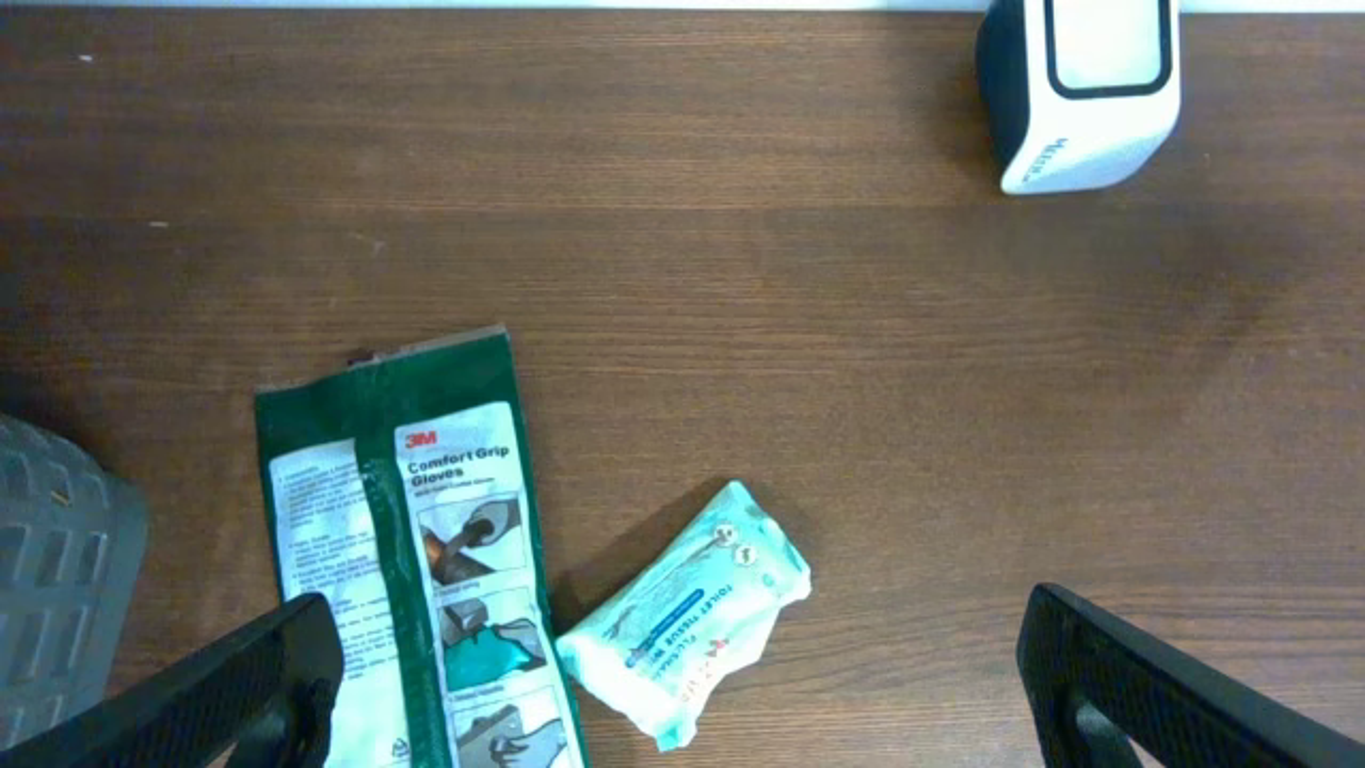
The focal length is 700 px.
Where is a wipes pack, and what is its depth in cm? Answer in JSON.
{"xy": [679, 630], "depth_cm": 31.9}
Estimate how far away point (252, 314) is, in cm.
38.3
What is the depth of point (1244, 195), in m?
0.443
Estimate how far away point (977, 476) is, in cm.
38.4
